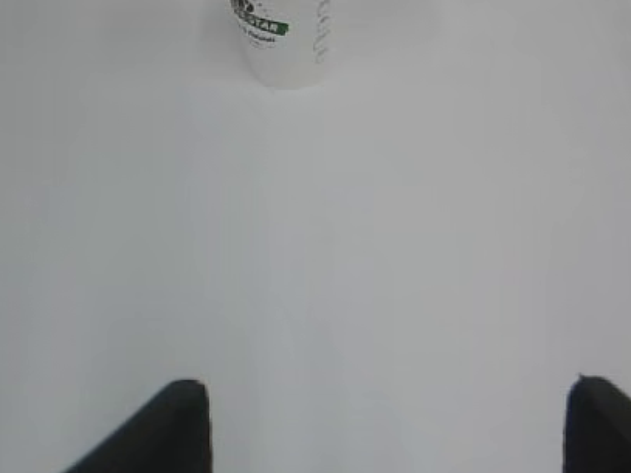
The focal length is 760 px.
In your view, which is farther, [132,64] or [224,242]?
[132,64]

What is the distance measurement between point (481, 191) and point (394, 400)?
0.496 feet

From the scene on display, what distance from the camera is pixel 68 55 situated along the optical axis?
564 mm

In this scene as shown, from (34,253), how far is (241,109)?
0.160 metres

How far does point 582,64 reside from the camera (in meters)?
0.530

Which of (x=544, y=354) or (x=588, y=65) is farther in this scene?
(x=588, y=65)

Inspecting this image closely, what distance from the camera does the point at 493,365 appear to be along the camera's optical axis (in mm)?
386

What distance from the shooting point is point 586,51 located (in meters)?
0.538

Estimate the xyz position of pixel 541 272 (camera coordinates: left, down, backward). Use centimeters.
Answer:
(-12.7, 2.0, -42.0)

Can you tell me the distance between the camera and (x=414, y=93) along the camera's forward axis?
52.0 centimetres

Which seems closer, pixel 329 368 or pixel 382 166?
pixel 329 368

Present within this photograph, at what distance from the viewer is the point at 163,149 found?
49.9 centimetres

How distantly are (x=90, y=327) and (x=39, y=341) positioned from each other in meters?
0.026

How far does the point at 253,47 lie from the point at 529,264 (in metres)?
0.230

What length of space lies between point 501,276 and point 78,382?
0.230 metres

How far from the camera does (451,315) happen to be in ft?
1.335

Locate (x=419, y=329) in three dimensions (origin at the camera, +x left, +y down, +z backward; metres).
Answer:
(-0.055, 0.050, -0.403)

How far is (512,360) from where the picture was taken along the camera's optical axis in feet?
1.271

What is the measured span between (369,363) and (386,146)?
0.159 metres

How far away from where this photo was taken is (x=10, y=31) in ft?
1.917

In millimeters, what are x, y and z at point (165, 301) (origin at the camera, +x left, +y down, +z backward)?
(82, 36, -425)
